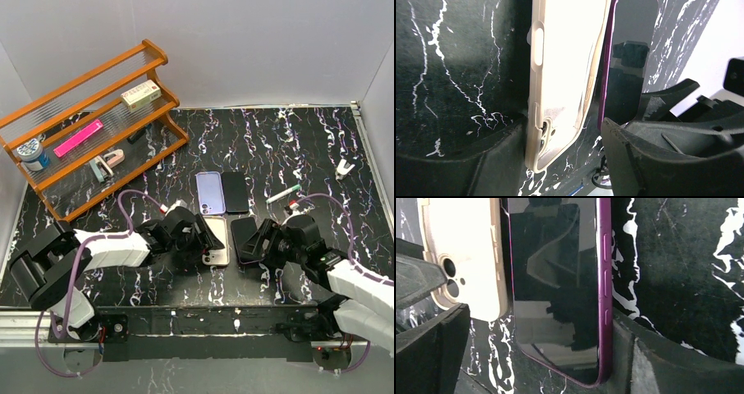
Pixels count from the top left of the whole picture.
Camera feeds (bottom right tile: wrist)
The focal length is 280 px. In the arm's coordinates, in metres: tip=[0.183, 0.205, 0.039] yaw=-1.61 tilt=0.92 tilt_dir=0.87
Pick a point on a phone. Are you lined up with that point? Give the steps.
Phone: at (557, 248)
Spot straight below the gripper: (539, 307)
Error right in the picture ≈ 0.011 m
Error up in the picture ≈ 0.035 m
Picture right, in the arm's axes = (cos(yaw), sin(yaw)) = (cos(-1.61), sin(-1.61)) = (-0.039, -0.999)
Picture up, in the arm's axes = (-sin(yaw), cos(yaw)) = (0.999, -0.039)
Move = error right × picture right + error up × picture up = 0.011 × (-0.039, -0.999) + 0.035 × (0.999, -0.039) = (0.035, -0.012) m
Target = tip + move = (0.183, 0.205) + (0.035, -0.012) = (0.218, 0.193) m
Length of the move = √(0.035² + (-0.012)²) = 0.037 m
Lined up (within 0.02 m)? 0.037 ≥ 0.02, so no
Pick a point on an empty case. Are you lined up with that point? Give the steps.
Empty case: at (460, 216)
Spot straight below the gripper: (539, 307)
Error right in the picture ≈ -0.091 m
Error up in the picture ≈ 0.039 m
Picture right, in the arm's axes = (cos(yaw), sin(yaw)) = (cos(-1.61), sin(-1.61)) = (-0.039, -0.999)
Picture up, in the arm's axes = (-sin(yaw), cos(yaw)) = (0.999, -0.039)
Move = error right × picture right + error up × picture up = -0.091 × (-0.039, -0.999) + 0.039 × (0.999, -0.039) = (0.043, 0.089) m
Target = tip + move = (0.183, 0.205) + (0.043, 0.089) = (0.226, 0.294) m
Length of the move = √(0.043² + 0.089²) = 0.099 m
Lined up (within 0.02 m)? 0.099 ≥ 0.02, so no
